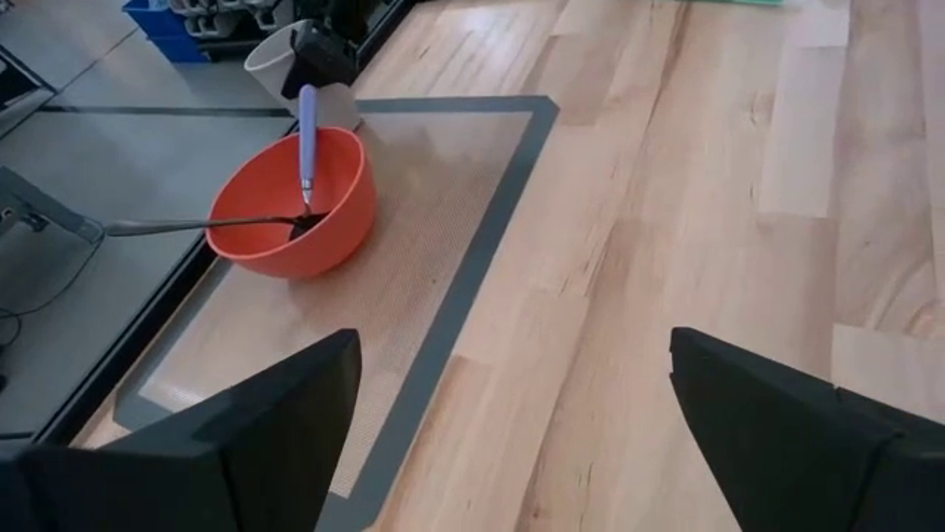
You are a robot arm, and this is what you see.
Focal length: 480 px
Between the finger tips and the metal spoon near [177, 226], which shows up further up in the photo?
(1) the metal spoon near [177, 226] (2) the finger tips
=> 1
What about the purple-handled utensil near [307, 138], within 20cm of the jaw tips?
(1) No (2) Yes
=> 1
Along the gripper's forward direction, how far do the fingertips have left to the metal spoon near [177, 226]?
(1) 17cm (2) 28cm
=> 2
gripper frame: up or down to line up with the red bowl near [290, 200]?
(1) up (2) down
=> 2
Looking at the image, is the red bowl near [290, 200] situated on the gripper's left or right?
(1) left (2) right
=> 1
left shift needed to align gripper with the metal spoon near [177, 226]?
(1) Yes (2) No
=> 1
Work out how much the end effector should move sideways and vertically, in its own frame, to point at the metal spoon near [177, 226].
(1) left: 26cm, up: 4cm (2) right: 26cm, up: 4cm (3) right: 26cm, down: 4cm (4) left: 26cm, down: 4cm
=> 4
